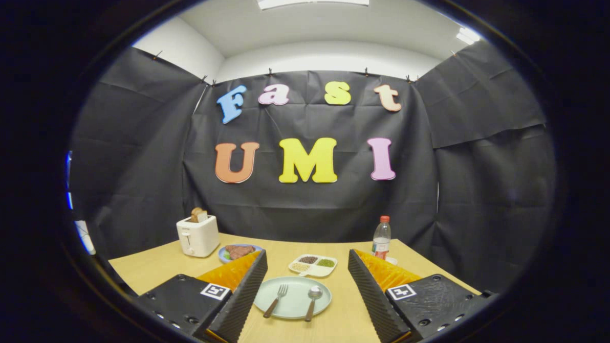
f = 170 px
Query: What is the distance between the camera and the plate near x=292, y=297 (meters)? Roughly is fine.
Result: 0.30
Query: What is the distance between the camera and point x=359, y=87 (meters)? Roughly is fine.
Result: 1.05
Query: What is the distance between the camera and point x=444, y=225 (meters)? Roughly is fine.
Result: 0.71
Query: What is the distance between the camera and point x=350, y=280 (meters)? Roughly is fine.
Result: 0.40
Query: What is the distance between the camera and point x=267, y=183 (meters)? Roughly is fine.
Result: 1.01
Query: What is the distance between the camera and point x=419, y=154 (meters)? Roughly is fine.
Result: 0.91
